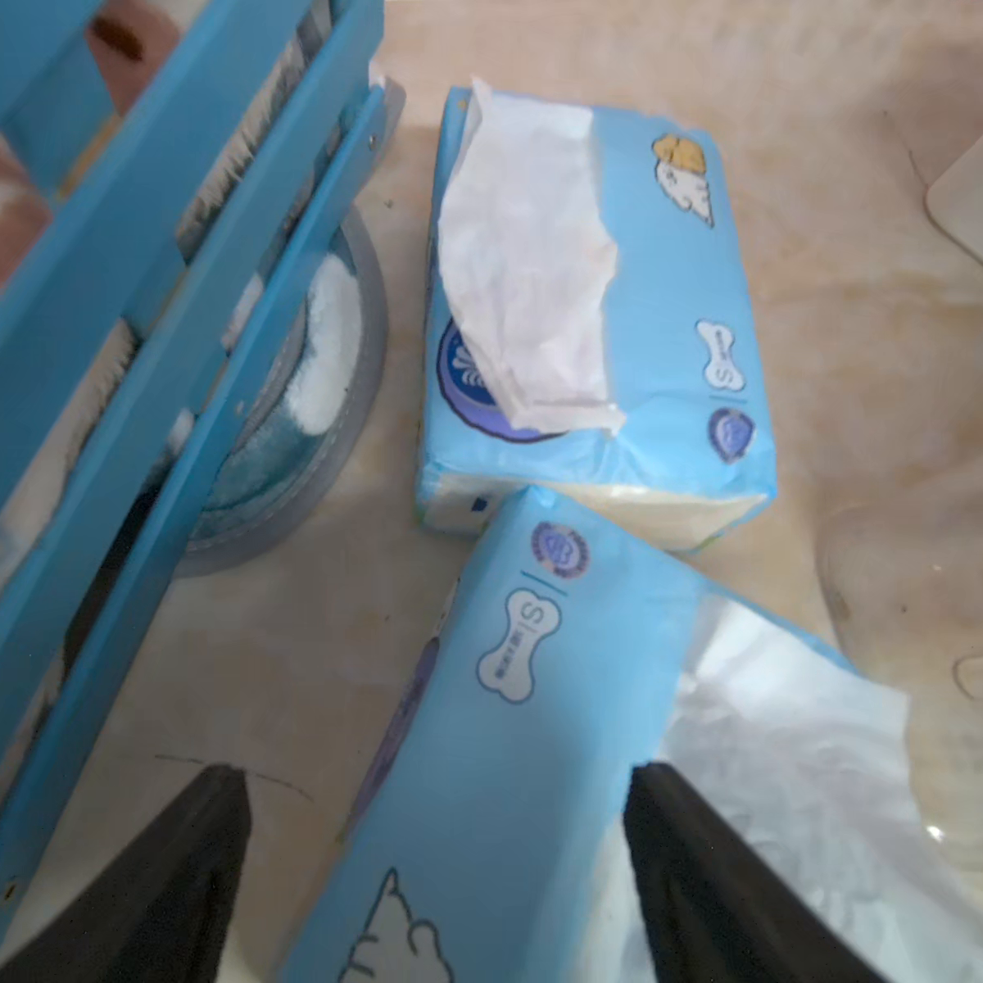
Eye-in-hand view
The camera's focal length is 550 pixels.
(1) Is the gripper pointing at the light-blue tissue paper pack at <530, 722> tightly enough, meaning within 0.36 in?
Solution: no
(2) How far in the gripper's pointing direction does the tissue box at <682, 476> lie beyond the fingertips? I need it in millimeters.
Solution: Roughly 68 mm.
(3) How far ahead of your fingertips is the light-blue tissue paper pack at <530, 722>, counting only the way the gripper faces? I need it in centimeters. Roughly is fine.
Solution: About 2 cm.
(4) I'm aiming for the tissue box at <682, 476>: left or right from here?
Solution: The answer is right.
